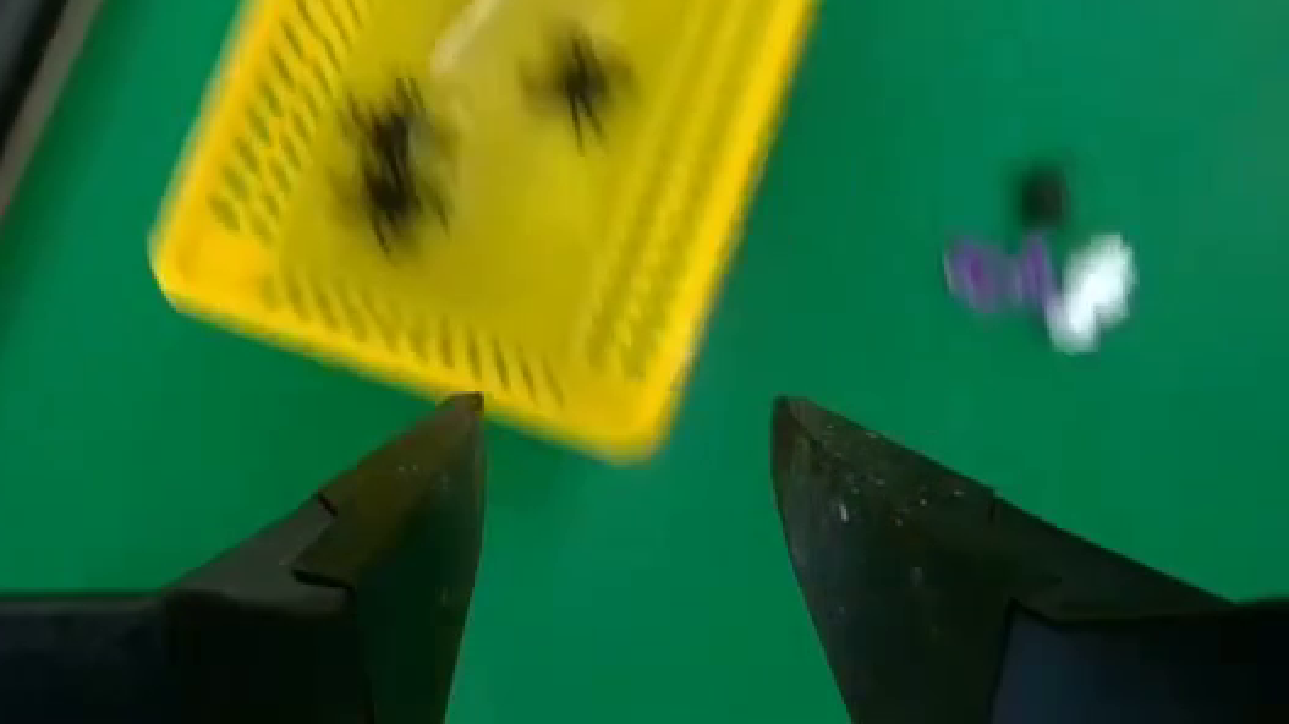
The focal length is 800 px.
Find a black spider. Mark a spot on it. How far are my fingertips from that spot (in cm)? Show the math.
Where the fingertips would meet: pixel (632, 429), depth ≈ 11.0 cm
Black spider: pixel (402, 194), depth ≈ 21.9 cm
Ahead = object depth − fingertip depth = 21.9 − 11.0 = 10.9 cm
Right of the fingertips ≈ -5.3 cm
Down from the fingertips ≈ -4.6 cm
Total distance = √(ahead² + right² + down²) = √(10.9² + (-5.3)² + (-4.6)²) = 13.0 cm
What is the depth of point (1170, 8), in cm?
27.3
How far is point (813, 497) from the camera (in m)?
0.09
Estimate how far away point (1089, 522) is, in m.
0.27
